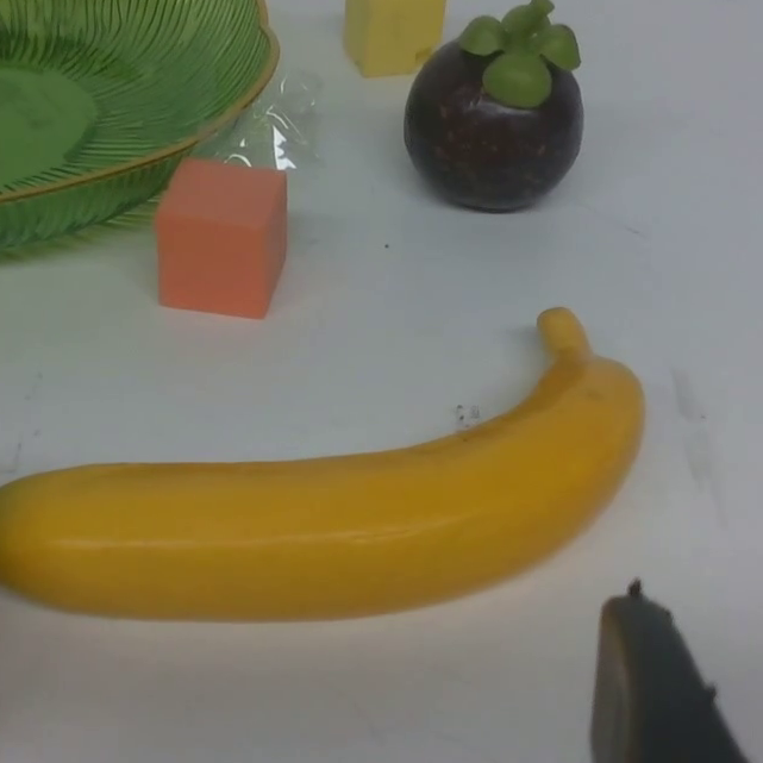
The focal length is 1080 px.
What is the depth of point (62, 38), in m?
0.49
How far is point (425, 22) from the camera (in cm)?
46.9
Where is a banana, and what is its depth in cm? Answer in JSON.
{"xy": [370, 533], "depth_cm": 25.5}
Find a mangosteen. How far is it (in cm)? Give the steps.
Location: (492, 107)
Edge pixels: (420, 174), (579, 55)
Size in pixels = sqrt((579 - 420)^2 + (174 - 55)^2) = 199 px
True size ≈ 6.8 cm
Depth = focal length * true size / size in pixels = 1080 * 6.8 / 199 = 36.9 cm
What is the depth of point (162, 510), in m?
0.26
